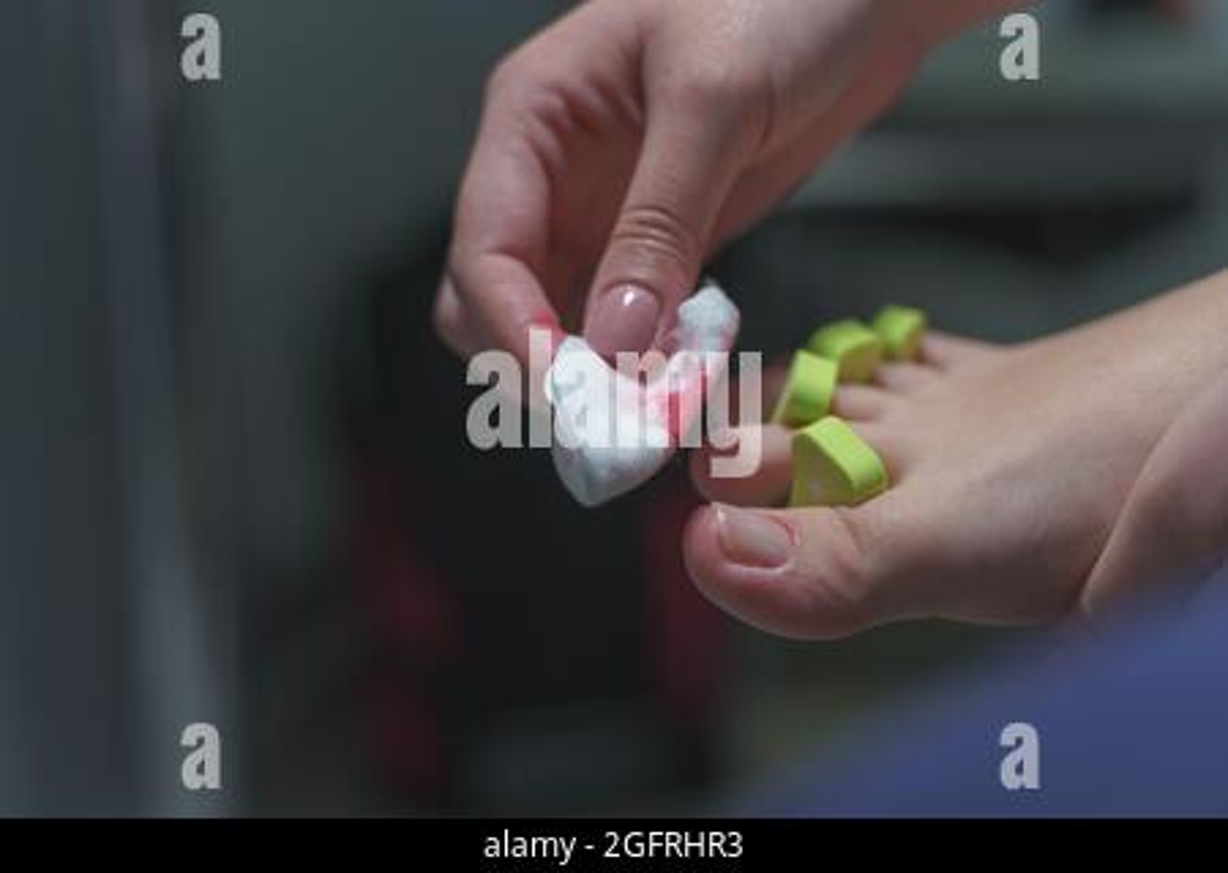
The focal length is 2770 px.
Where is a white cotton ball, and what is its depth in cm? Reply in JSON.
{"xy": [626, 407], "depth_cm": 47.9}
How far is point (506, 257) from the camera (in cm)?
53.2
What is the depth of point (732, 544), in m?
0.477
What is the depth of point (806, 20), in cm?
52.9
